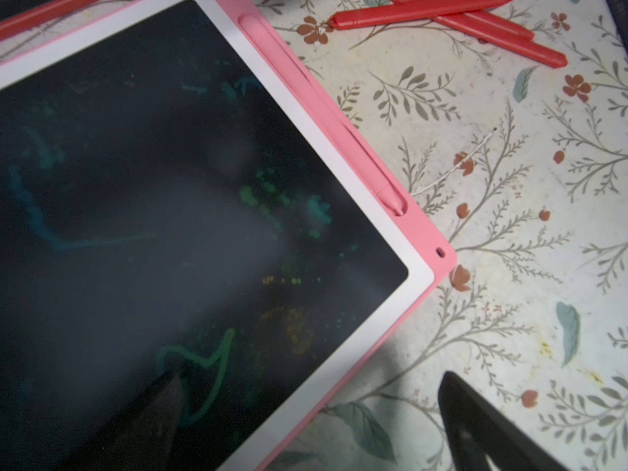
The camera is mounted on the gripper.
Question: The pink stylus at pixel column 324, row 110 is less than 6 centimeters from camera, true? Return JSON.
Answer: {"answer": false}

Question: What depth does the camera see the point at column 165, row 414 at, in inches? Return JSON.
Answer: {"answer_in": 3.3}

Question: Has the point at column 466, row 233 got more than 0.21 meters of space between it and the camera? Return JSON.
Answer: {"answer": false}

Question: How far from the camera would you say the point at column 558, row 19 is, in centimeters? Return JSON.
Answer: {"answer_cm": 17.4}

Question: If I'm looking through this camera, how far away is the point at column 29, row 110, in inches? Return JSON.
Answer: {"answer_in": 4.2}

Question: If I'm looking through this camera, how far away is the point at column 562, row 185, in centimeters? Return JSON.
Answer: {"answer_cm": 14.7}

